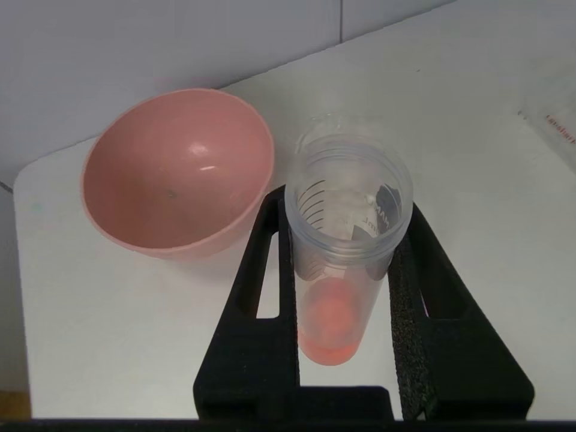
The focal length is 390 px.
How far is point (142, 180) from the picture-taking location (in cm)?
35.0

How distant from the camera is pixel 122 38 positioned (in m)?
0.34

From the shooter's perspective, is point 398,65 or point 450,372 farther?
point 398,65

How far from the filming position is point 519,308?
294mm

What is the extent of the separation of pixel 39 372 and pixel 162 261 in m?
0.13

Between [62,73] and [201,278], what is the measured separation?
0.22 metres

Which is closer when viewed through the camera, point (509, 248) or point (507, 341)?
point (507, 341)

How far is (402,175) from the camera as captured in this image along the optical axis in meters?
0.11

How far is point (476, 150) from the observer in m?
0.36

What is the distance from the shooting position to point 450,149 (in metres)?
0.36

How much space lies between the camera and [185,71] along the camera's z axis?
396 millimetres

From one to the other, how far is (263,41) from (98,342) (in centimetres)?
32.7

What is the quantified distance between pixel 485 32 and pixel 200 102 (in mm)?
332

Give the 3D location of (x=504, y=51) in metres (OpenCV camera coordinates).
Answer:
(0.237, -0.180, 0.409)

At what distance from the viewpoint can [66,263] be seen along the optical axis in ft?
1.18

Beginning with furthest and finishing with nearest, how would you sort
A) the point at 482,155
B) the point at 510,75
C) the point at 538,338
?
the point at 510,75 > the point at 482,155 > the point at 538,338

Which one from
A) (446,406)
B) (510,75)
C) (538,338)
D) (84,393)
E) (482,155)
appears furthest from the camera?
(510,75)

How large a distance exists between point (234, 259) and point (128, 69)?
0.21m

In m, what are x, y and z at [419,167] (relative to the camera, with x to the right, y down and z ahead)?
(0.124, -0.046, 0.359)

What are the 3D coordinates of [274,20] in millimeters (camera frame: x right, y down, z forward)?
(-13, -198, 389)

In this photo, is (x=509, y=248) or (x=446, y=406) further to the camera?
(x=509, y=248)

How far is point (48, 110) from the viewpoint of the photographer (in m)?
0.37

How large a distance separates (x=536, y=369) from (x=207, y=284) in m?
0.26
